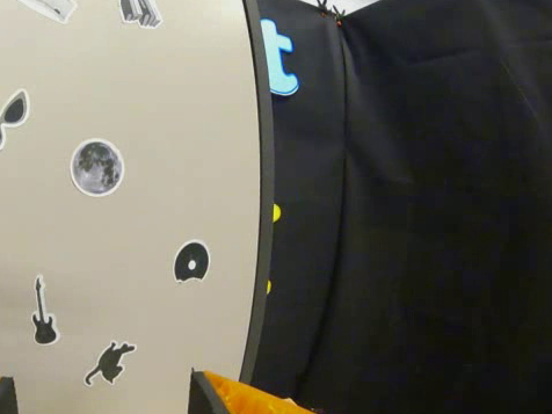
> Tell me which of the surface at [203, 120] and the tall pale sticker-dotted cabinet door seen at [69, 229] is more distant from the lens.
the surface at [203, 120]
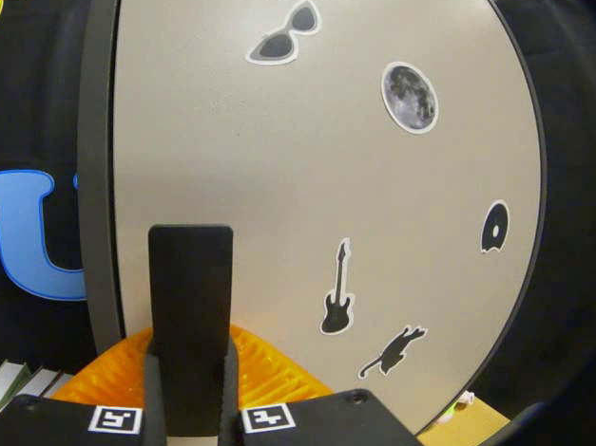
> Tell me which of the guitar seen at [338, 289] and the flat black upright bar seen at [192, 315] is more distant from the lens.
the guitar
